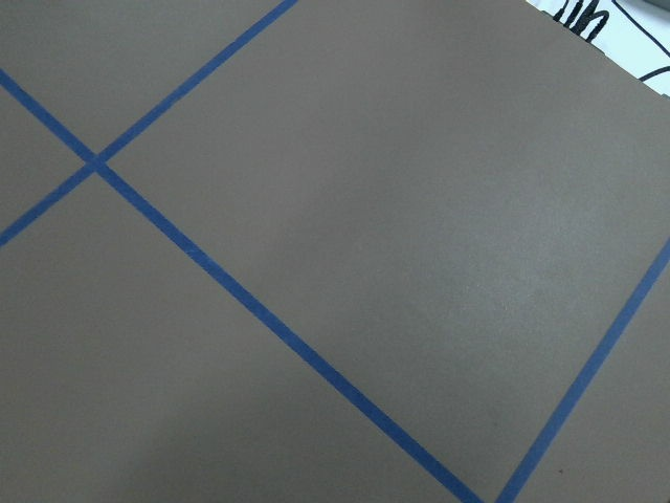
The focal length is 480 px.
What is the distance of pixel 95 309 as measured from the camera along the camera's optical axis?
1.141 ft

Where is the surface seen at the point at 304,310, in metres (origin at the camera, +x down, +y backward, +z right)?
(0.045, -0.360, -0.024)

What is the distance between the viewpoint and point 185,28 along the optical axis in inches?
17.08

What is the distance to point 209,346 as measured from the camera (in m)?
0.346

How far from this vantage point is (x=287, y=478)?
32.3 centimetres

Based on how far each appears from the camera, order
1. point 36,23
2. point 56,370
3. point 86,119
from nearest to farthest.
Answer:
1. point 56,370
2. point 86,119
3. point 36,23

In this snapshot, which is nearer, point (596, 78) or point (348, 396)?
point (348, 396)

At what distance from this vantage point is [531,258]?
390 millimetres

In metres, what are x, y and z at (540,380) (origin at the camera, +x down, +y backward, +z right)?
(0.097, -0.359, 0.151)

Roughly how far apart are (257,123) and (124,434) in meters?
0.257

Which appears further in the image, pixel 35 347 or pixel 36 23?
pixel 36 23

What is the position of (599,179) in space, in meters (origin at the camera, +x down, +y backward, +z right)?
(-0.061, -0.419, 0.228)

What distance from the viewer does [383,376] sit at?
0.350m

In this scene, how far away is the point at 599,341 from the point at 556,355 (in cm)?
3.8

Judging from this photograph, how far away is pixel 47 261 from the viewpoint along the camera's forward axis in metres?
0.356

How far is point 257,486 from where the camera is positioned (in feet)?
1.048

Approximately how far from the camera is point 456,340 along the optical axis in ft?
1.192

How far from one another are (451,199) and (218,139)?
199mm

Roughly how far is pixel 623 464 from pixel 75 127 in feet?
1.607

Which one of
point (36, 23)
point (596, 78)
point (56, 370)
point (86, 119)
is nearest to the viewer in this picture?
point (56, 370)

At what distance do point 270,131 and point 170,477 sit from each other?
0.886ft

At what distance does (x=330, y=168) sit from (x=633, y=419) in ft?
0.981

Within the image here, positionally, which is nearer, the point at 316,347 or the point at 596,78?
the point at 316,347
